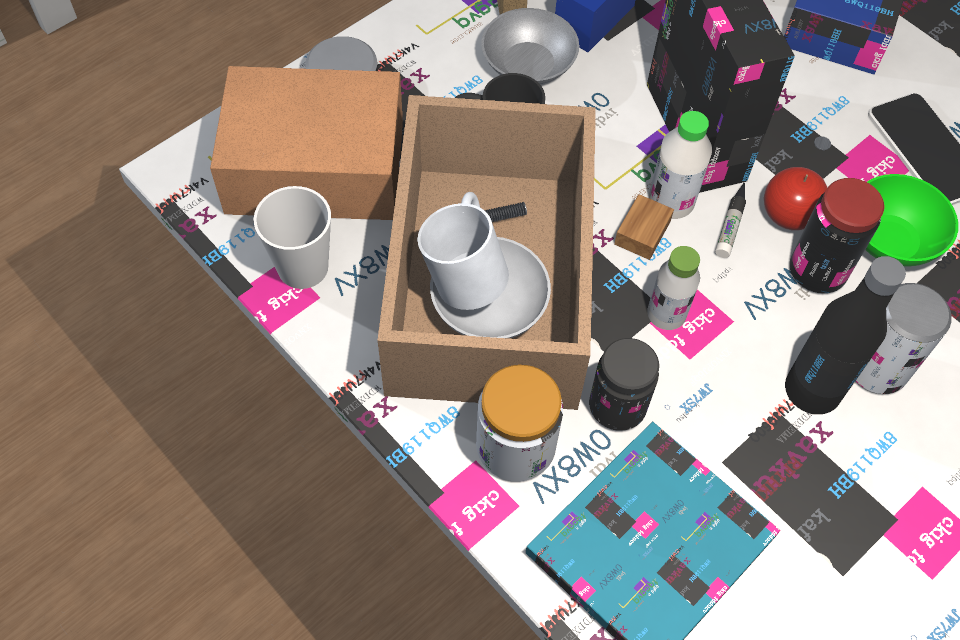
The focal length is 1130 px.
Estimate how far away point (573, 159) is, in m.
1.264
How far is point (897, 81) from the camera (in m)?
1.390
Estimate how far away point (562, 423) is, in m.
1.152
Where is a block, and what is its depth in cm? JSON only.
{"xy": [644, 226], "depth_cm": 124.3}
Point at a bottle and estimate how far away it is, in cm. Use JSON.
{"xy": [844, 340], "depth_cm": 104.0}
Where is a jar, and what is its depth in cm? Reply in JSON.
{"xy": [518, 422], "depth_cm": 103.2}
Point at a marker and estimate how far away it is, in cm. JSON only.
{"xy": [731, 224], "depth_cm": 125.8}
